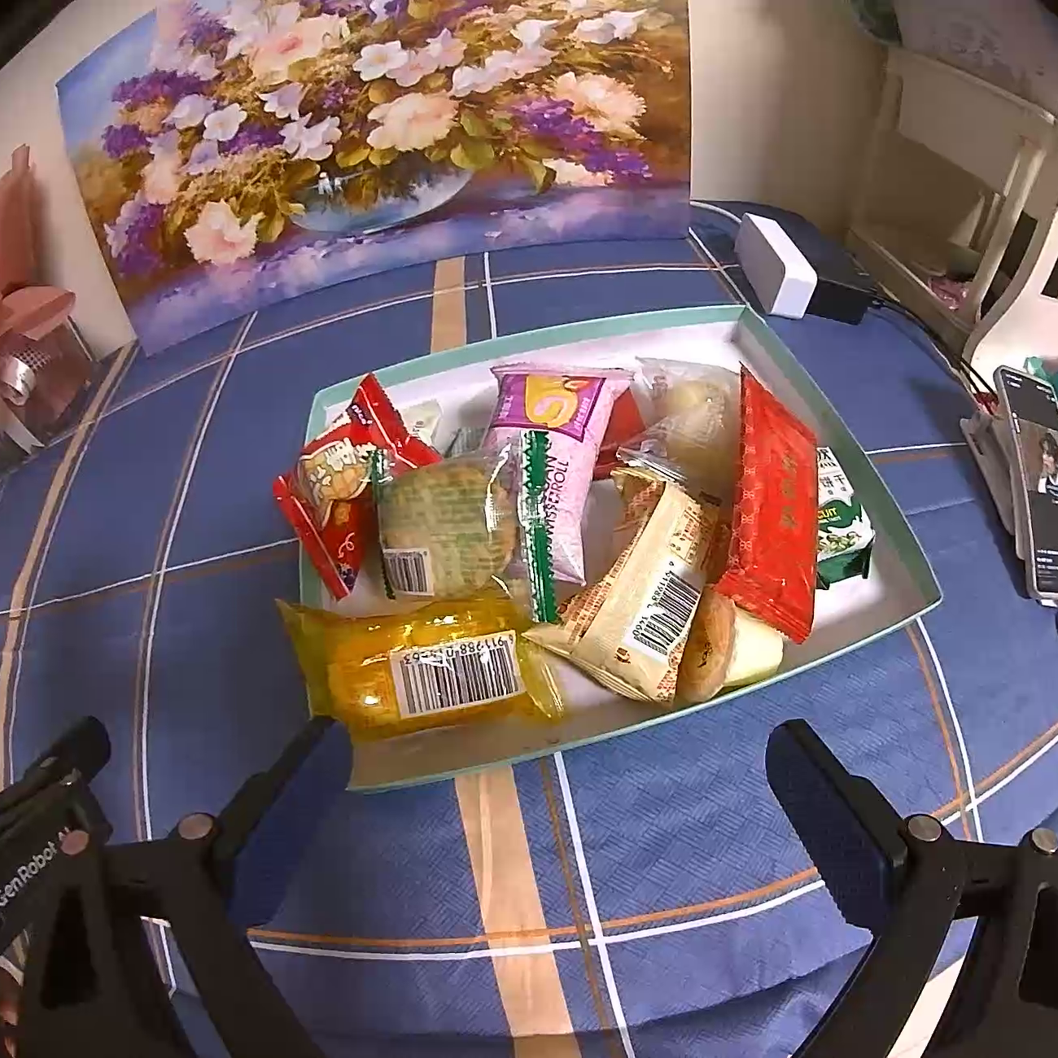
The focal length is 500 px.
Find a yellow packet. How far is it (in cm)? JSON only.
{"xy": [444, 662], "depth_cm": 17.8}
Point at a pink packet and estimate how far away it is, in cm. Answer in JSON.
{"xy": [561, 402], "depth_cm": 20.3}
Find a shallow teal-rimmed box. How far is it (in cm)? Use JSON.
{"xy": [860, 611], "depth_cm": 22.3}
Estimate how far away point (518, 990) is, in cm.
15.6
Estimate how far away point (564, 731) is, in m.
0.207
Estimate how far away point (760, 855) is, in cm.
17.7
